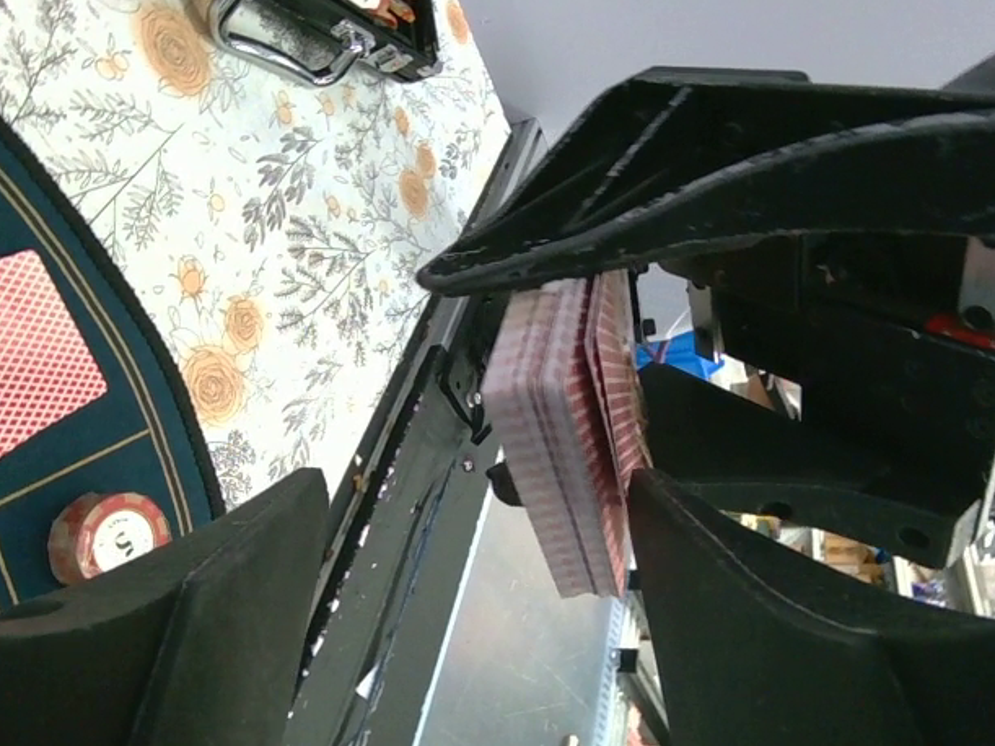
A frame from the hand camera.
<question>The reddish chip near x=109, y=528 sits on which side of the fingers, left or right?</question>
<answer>left</answer>
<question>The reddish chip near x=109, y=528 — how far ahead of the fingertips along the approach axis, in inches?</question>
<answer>2.0</answer>
